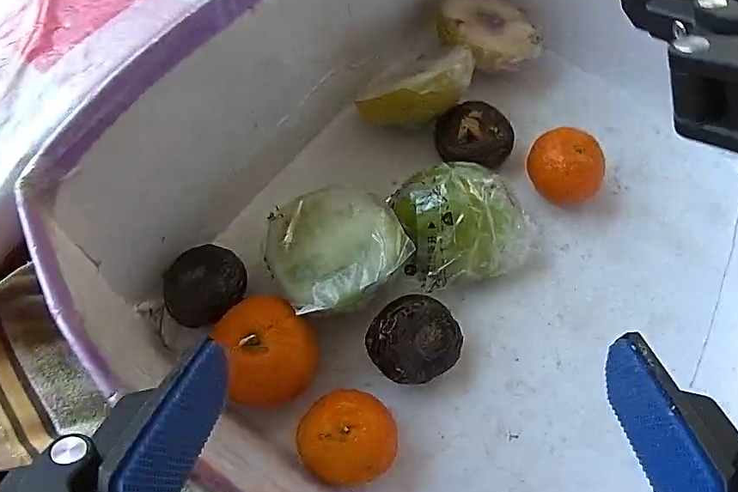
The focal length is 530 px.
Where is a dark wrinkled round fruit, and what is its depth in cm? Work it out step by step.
Location: (412, 339)
Endpoints: (376, 367), (450, 313)
Apparent size = √((450 − 376)² + (367 − 313)²) = 92 px
Real size ≈ 3.7 cm
Distance = focal length × real size ÷ apparent size = 530 × 3.7 ÷ 92 = 21.3 cm
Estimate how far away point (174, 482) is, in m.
0.077
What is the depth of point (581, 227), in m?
0.272
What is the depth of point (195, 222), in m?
0.223
